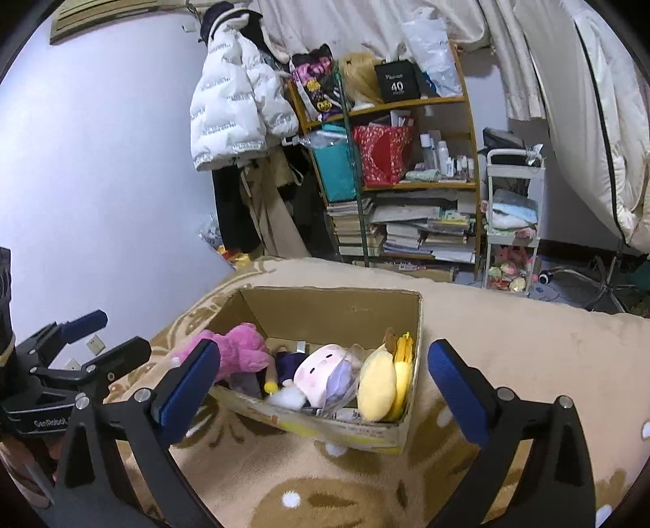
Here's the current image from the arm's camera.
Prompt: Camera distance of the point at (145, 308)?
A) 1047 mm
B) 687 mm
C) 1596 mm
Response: A)

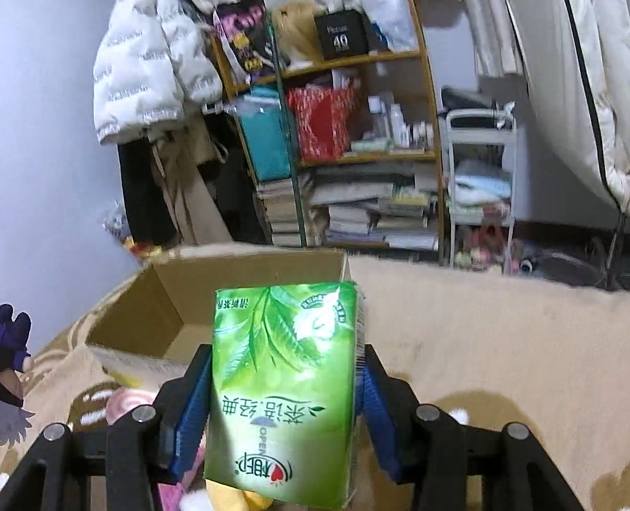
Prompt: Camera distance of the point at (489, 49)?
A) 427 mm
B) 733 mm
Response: B)

